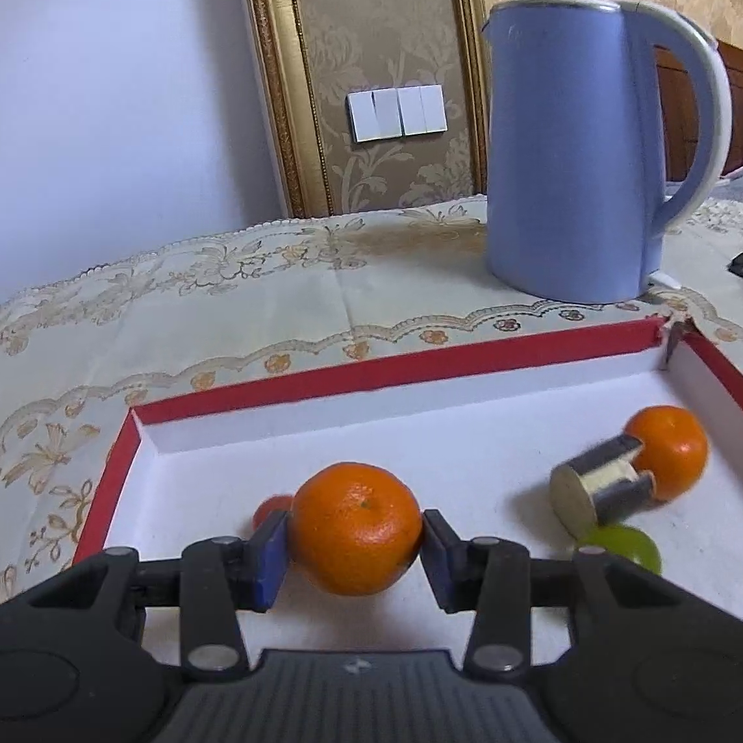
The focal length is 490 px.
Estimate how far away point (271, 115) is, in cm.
67.5
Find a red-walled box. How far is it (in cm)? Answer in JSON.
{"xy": [371, 374], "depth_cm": 24.4}
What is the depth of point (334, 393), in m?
0.247
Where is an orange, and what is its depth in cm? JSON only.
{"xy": [356, 538], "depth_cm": 13.1}
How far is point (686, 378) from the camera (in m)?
0.231
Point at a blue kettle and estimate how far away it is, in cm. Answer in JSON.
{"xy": [585, 147], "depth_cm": 26.5}
